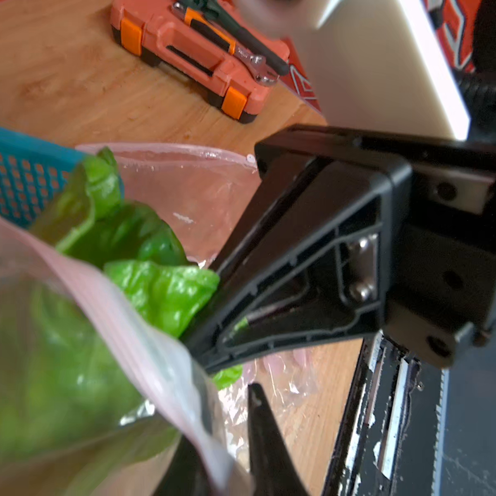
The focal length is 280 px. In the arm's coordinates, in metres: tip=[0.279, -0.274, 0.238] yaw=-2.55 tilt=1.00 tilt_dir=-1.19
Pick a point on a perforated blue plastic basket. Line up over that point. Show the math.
Perforated blue plastic basket: pixel (10, 168)
Going straight down, the gripper lands at: (162, 398)
Gap right in the picture ≈ -0.160 m
Gap up in the picture ≈ 0.168 m
Picture right, in the arm's axes = (cos(yaw), sin(yaw)) = (cos(-2.55), sin(-2.55)) = (-0.830, -0.558)
Picture up, in the arm's axes = (-sin(yaw), cos(yaw)) = (0.558, -0.830)
Move = gap right · picture right + gap up · picture up = -0.160 · (-0.830, -0.558) + 0.168 · (0.558, -0.830) = (0.227, -0.050) m
Goal = tip + move = (0.279, -0.274) + (0.227, -0.050) = (0.506, -0.324) m
Length of the move = √(0.227² + (-0.050)²) = 0.232 m
Already lined up (within 0.02 m)? 0.232 ≥ 0.02, so no
